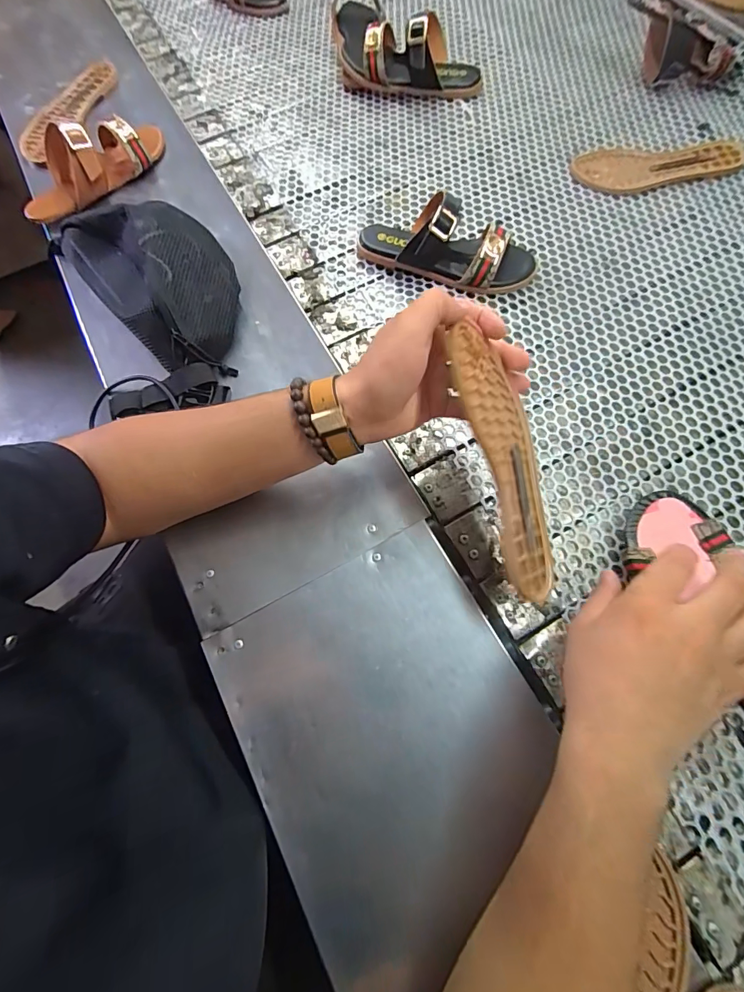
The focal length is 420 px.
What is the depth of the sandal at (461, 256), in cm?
51.8
